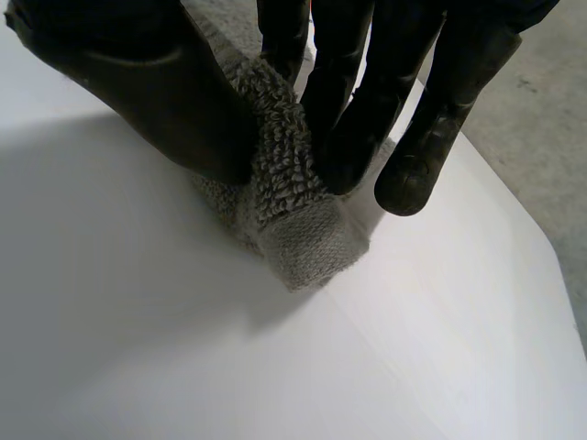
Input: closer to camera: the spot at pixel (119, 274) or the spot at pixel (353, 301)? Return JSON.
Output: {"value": "spot at pixel (119, 274)"}
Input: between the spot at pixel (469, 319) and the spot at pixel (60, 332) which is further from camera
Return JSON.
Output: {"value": "spot at pixel (469, 319)"}
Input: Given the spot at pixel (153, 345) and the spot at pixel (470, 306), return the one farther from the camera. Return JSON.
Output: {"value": "spot at pixel (470, 306)"}
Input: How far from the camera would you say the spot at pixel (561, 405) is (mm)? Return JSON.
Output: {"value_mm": 253}
